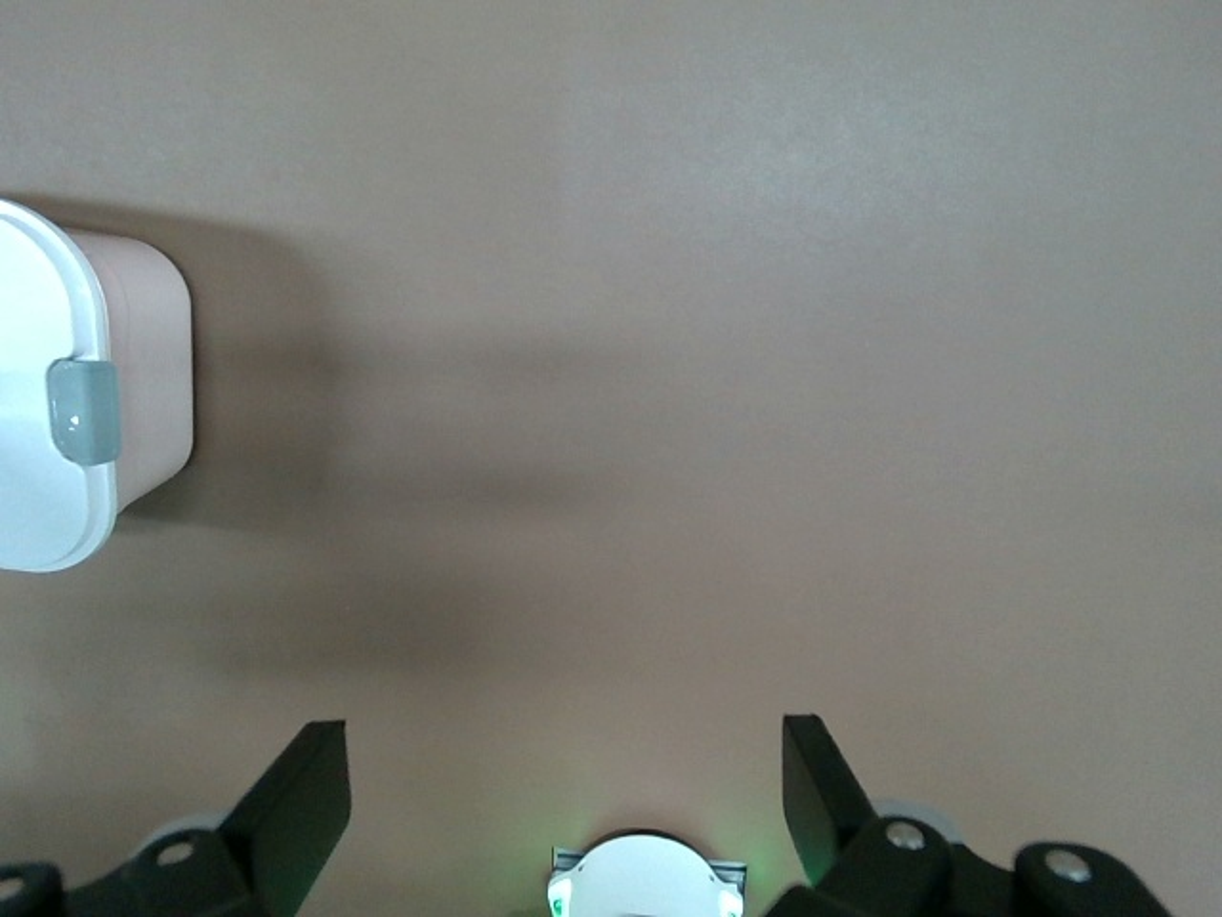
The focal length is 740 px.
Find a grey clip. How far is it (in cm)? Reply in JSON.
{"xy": [81, 415], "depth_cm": 44.0}
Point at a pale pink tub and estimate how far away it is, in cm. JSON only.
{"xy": [138, 363], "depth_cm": 49.6}
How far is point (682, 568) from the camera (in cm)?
62.0
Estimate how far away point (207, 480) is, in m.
0.63
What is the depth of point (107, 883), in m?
0.10
